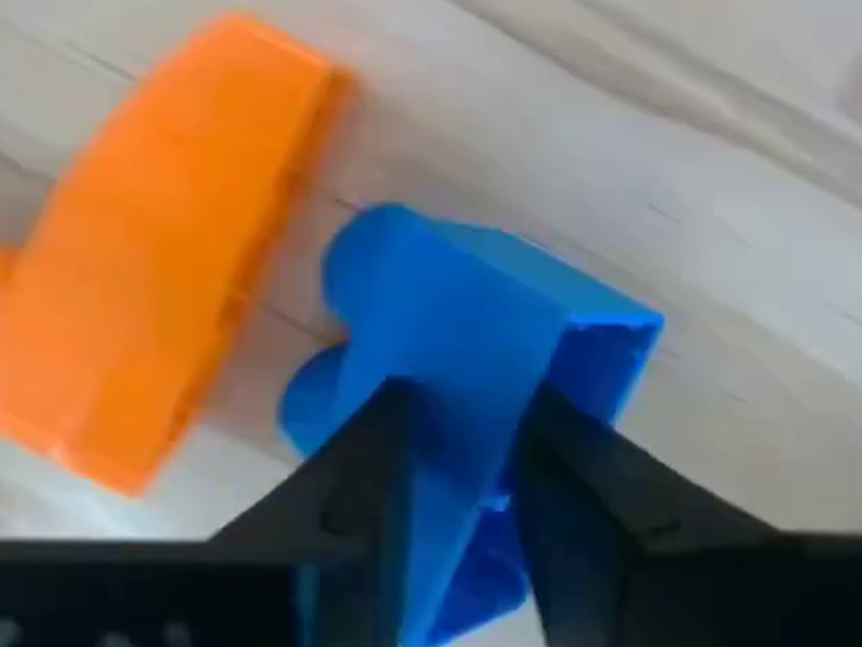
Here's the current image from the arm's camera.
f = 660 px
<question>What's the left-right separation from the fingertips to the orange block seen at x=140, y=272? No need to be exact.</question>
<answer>Left 6 centimetres.</answer>
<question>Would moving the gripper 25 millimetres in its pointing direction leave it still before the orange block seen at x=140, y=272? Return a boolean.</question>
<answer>False</answer>
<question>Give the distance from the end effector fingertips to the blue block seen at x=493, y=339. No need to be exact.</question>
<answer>2 centimetres.</answer>
